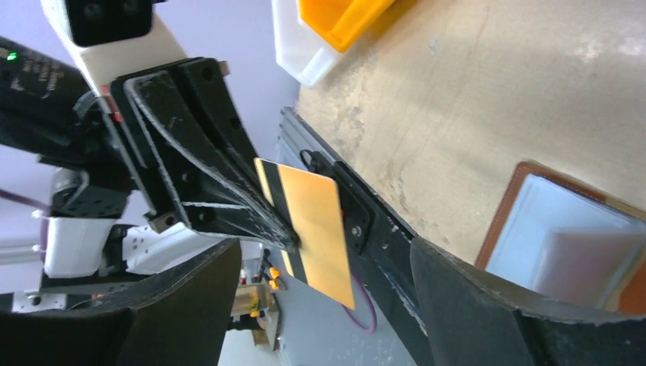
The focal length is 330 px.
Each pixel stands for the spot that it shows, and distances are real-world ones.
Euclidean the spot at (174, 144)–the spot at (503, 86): 23.5 cm
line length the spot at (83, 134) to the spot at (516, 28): 32.4 cm
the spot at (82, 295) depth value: 45.1 cm
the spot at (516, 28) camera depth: 23.8 cm
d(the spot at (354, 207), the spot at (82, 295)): 39.4 cm
